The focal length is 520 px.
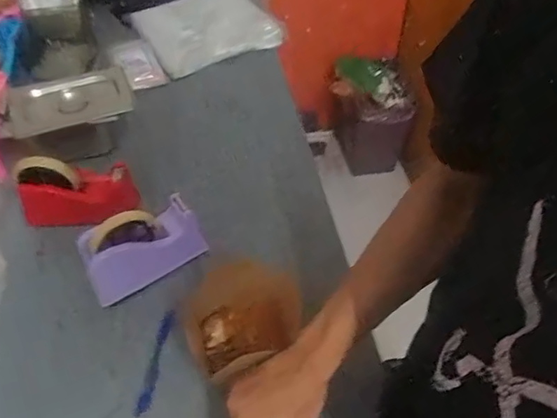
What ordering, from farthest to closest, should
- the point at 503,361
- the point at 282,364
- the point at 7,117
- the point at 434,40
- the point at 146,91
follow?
the point at 434,40 > the point at 146,91 > the point at 7,117 > the point at 282,364 > the point at 503,361

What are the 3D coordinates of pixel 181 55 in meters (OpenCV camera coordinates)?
(-0.189, -0.299, 1.007)

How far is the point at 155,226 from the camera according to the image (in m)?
0.673

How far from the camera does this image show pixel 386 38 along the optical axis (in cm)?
179.5

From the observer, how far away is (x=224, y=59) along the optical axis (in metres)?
1.015

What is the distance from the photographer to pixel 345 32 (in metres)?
1.734

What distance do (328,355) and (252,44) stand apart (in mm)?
707

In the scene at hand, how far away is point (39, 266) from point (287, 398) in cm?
47.2

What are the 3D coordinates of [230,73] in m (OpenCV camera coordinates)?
(-0.096, -0.268, 1.026)

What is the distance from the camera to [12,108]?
2.519ft

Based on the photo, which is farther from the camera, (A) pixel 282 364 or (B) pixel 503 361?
(A) pixel 282 364

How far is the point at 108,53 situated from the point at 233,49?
0.808 ft

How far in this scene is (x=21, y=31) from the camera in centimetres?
94.7

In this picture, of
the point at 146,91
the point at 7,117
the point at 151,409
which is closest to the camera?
the point at 151,409

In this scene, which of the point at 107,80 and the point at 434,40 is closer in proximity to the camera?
the point at 107,80

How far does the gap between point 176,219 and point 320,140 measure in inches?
49.84

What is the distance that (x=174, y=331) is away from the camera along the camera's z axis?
64.4 centimetres

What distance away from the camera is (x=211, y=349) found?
0.626 metres

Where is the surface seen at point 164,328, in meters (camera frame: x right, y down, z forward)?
(-0.141, 0.148, 0.640)

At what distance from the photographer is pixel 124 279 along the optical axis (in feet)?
2.215

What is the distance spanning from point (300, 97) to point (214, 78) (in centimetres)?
80.1

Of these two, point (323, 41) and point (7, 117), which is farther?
point (323, 41)

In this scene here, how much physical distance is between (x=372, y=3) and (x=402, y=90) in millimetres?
307
